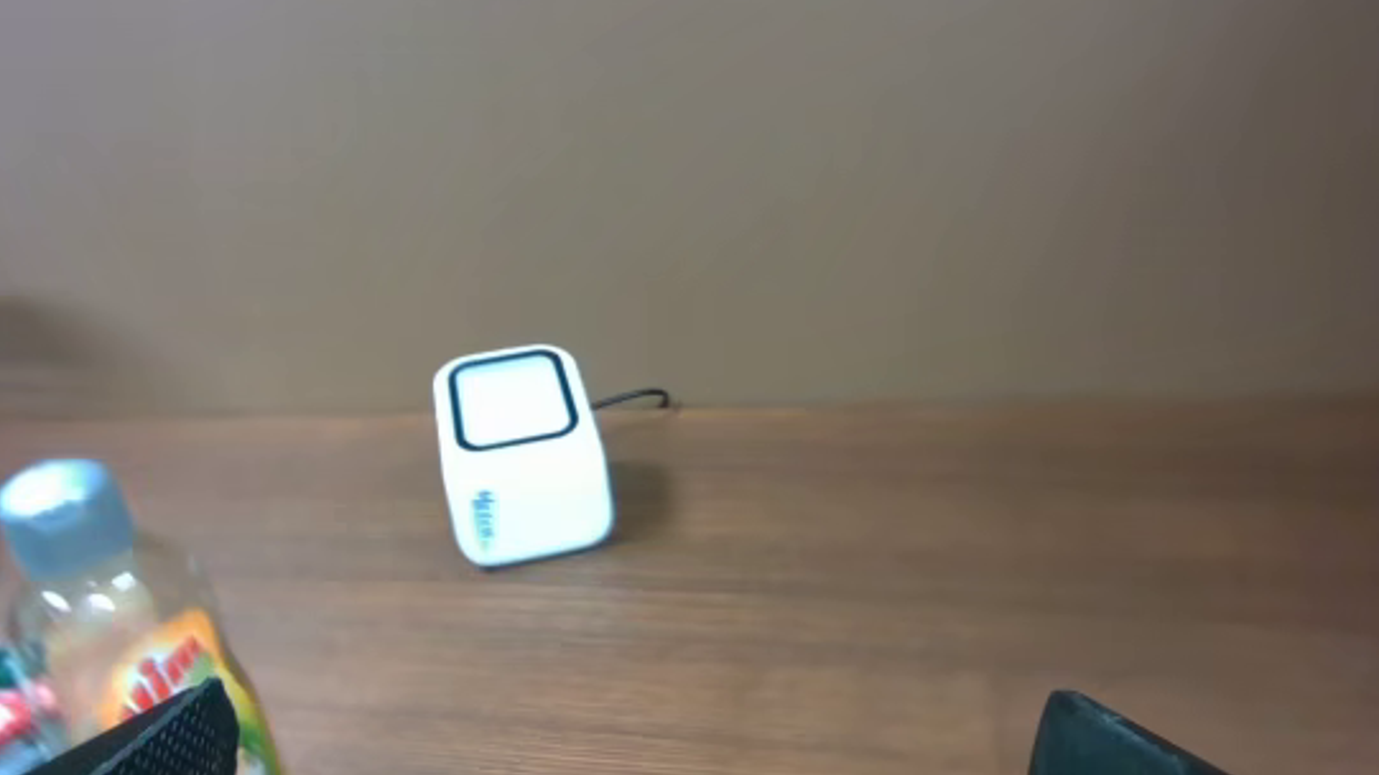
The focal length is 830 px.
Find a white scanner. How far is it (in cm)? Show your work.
Pixel: (521, 442)
Edge pixels: (441, 468), (601, 438)
Span in the image = √((601 − 441)² + (468 − 438)²) = 163 px
True span ≈ 9.3 cm
Distance = focal length × true span ÷ span in the image = 830 × 9.3 ÷ 163 = 47.4 cm
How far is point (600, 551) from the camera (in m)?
0.485
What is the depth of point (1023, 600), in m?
0.407
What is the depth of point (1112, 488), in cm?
49.0
